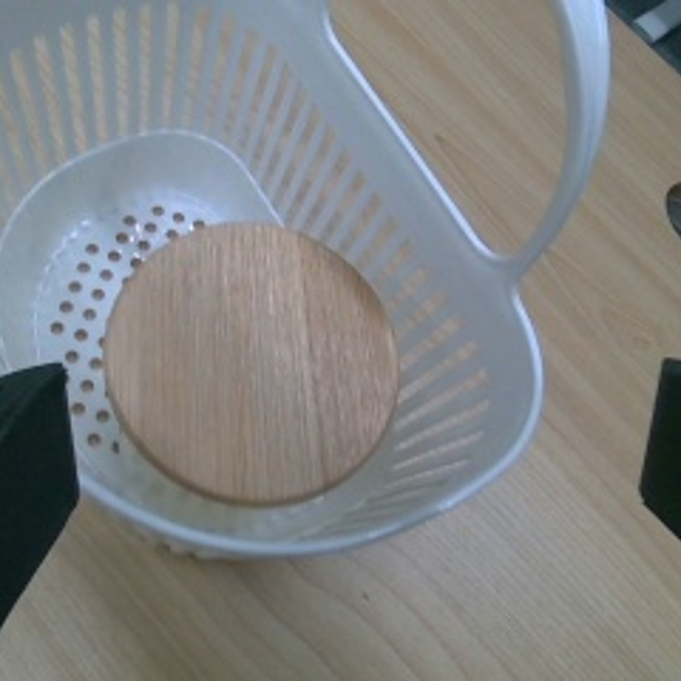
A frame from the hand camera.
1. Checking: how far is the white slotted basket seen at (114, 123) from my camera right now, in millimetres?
211 millimetres
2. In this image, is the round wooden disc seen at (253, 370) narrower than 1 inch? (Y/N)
N
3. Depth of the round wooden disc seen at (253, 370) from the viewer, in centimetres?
13.7 centimetres
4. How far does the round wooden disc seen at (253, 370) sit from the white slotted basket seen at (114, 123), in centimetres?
12.2 centimetres
